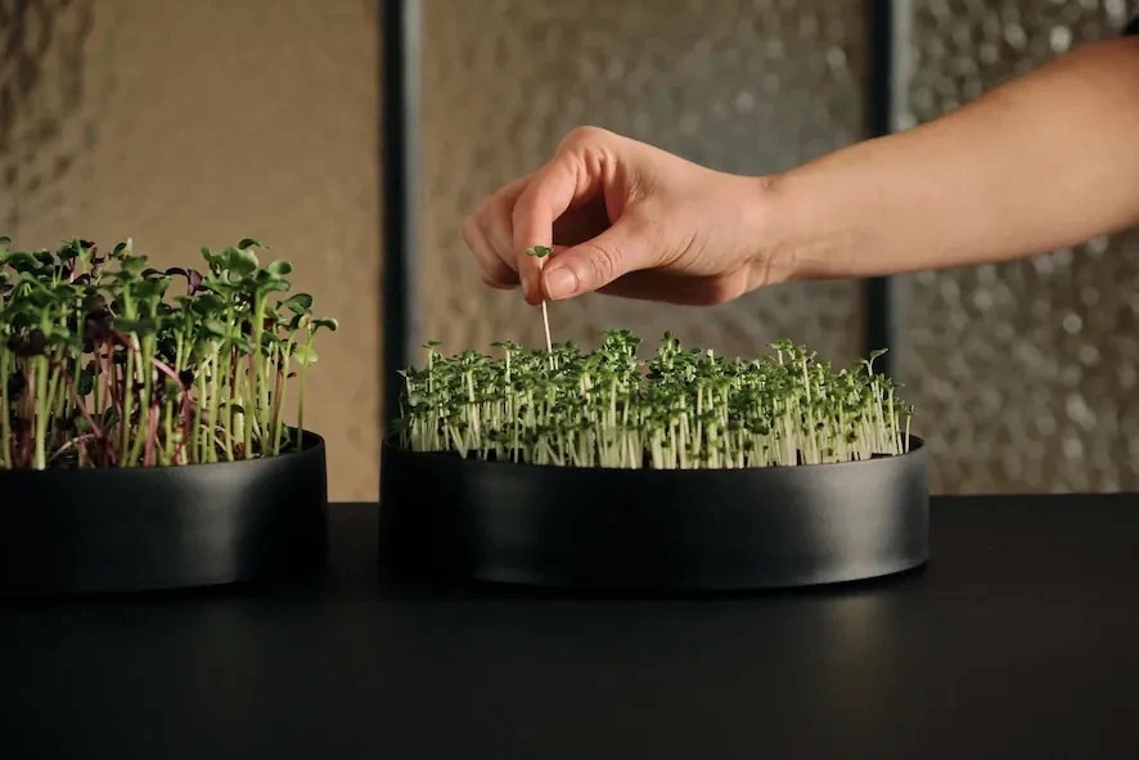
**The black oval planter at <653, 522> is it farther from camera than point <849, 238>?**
nope

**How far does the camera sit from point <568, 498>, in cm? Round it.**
about 113 cm

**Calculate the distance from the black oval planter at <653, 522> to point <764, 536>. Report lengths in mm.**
about 58 mm

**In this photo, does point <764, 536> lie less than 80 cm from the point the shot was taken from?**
nope

